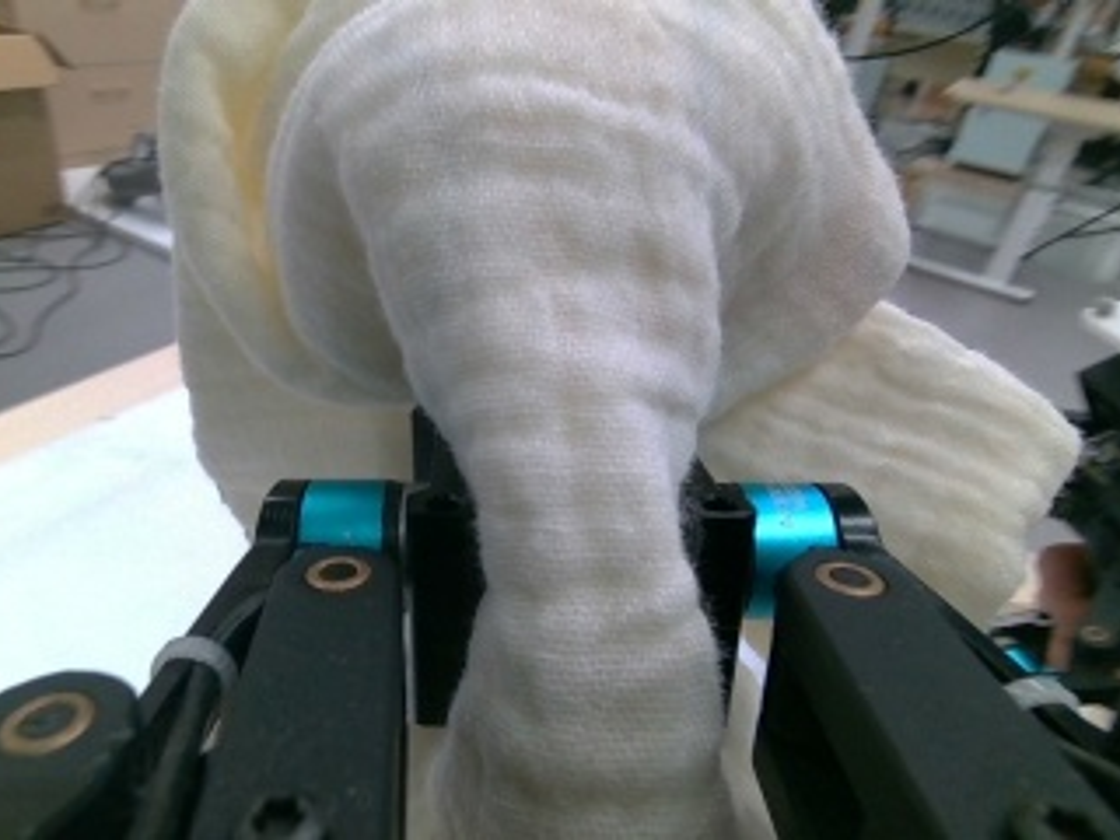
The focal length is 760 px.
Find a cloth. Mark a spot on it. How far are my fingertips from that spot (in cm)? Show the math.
Where the fingertips would meet: pixel (537, 470), depth ~ 11.4 cm
Cloth: pixel (537, 218), depth ~ 7.2 cm
Forward = object depth - fingertip depth = 7.2 - 11.4 = -4.2 cm
Right of the fingertips ~ -0.3 cm
Down from the fingertips ~ -2.7 cm
Straight-line distance = sqrt(forward**2 + right**2 + down**2) = sqrt((-4.2)**2 + (-0.3)**2 + (-2.7)**2) = 5.0 cm
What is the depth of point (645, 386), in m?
0.072
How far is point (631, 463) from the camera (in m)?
0.068
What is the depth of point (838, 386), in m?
0.131
